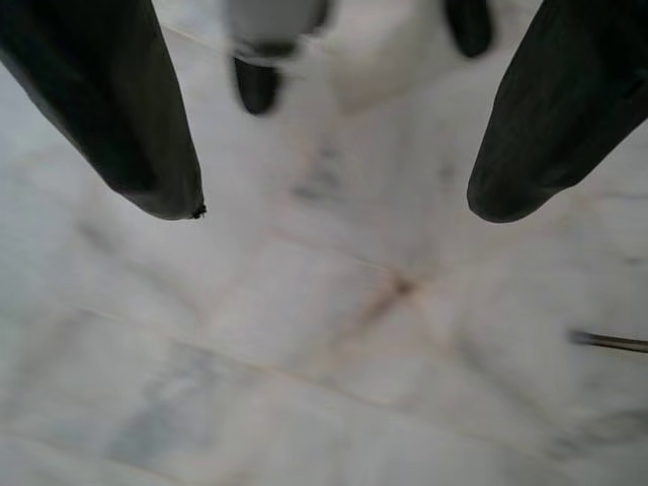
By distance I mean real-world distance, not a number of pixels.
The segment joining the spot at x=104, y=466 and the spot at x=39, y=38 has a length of 85.7 cm.
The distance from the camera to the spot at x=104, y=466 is 72.5 cm.
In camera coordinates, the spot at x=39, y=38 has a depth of 7.3 cm.
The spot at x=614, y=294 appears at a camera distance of 77.8 cm.
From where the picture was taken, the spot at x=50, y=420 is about 71.5 cm away.
